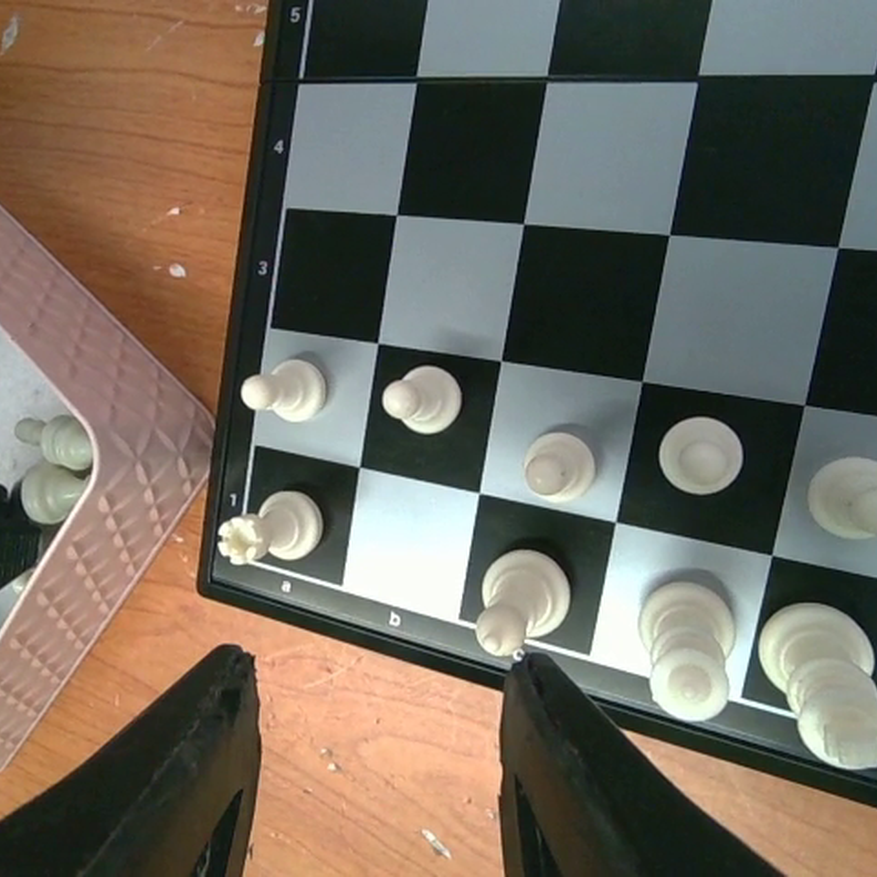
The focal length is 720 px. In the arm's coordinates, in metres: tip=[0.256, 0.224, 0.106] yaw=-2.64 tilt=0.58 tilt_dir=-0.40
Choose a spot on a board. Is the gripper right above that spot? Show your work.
Board: at (636, 214)
Spot straight below the gripper: (505, 573)
Offset right in the picture ≈ 0.026 m
Offset up in the picture ≈ 0.078 m
Picture right, in the arm's axes = (cos(yaw), sin(yaw)) = (cos(-2.64), sin(-2.64)) = (-0.877, -0.481)
Picture up, in the arm's axes = (-sin(yaw), cos(yaw)) = (0.481, -0.877)
Move = offset right * picture right + offset up * picture up = 0.026 * (-0.877, -0.481) + 0.078 * (0.481, -0.877) = (0.015, -0.081) m
Target = tip + move = (0.256, 0.224) + (0.015, -0.081) = (0.271, 0.143) m
Length of the move = sqrt(0.015^2 + (-0.081)^2) = 0.082 m
Lined up (within 0.02 m)? 0.082 >= 0.02, so no
